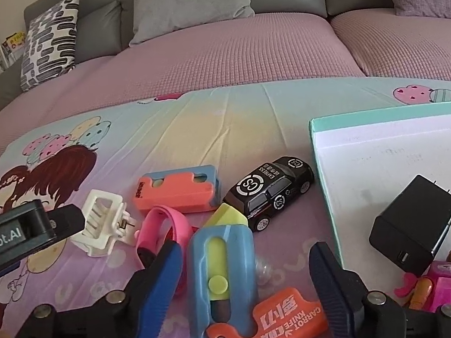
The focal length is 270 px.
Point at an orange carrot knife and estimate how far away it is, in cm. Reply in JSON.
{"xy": [268, 328], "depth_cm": 11.4}
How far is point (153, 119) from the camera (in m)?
0.320
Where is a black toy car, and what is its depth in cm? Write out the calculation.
Position in the image: (270, 190)
Edge pixels: (253, 170), (286, 206)
Span in the image = √((286 - 253)² + (206 - 170)²) = 49 px
True span ≈ 3.4 cm
Distance = focal length × true span / span in the image = 270 × 3.4 / 49 = 18.7 cm
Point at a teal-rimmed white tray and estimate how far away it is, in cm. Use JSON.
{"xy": [410, 147], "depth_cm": 19.7}
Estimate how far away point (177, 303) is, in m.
0.155
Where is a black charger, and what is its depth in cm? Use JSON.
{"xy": [415, 223], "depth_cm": 12.2}
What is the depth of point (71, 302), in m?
0.162
